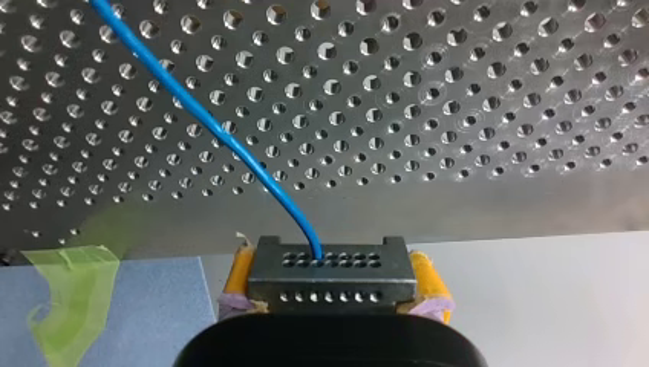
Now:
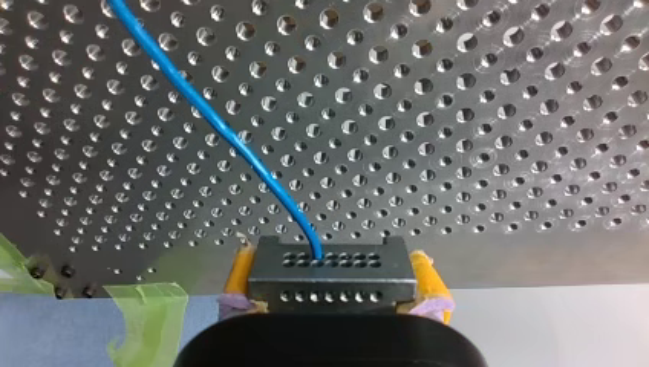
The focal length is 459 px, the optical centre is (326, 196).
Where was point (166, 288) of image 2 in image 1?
[93, 252]
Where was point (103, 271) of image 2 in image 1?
[20, 236]
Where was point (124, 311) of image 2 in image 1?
[48, 279]
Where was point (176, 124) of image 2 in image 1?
[85, 54]
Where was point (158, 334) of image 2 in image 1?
[86, 302]
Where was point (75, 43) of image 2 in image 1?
out of view
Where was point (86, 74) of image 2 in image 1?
out of view
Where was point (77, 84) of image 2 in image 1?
out of view
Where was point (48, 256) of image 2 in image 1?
out of view
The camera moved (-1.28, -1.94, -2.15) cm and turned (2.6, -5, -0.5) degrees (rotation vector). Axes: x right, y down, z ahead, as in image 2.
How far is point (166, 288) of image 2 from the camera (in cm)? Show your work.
Match in image 1: (93, 252)
Lens distortion: small
Without the rotation = (93, 252) rotated by (-2.6, 5, 0.5) degrees = (140, 269)
Disparity in x = 140 - 166 = -26 px
Pixels from centre = 140 - 326 = -186 px
Depth = (focal length × move right - pixels from centre × move ahead) / disparity = (459 × (-1.28) - (-186) × (-2.15)) / (-26) = (-587.52 - 399.9) / (-26) = -987.42 / (-26) = 38.0 cm
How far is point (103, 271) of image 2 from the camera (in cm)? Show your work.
Match in image 1: (20, 236)
Lens distortion: small
Without the rotation = (20, 236) rotated by (-2.6, 5, 0.5) degrees = (73, 252)
Disparity in x = 73 - 103 = -30 px
Pixels from centre = 73 - 326 = -253 px
Depth = (focal length × move right - pixels from centre × move ahead) / disparity = (459 × (-1.28) - (-253) × (-2.15)) / (-30) = (-587.52 - 543.95) / (-30) = -1131.47 / (-30) = 37.7 cm
